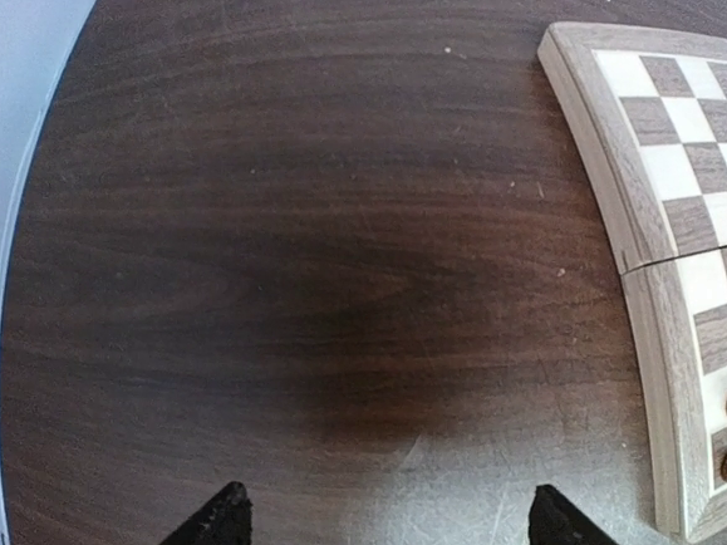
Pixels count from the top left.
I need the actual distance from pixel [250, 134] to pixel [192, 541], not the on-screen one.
0.195 m
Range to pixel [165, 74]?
0.229 m
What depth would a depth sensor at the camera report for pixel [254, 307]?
0.193 m
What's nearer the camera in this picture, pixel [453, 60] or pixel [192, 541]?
Pixel [192, 541]
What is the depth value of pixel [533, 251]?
0.191 m
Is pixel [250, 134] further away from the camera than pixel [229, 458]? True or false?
True
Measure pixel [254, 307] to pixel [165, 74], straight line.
0.163 m
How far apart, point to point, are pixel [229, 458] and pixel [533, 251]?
0.174 m
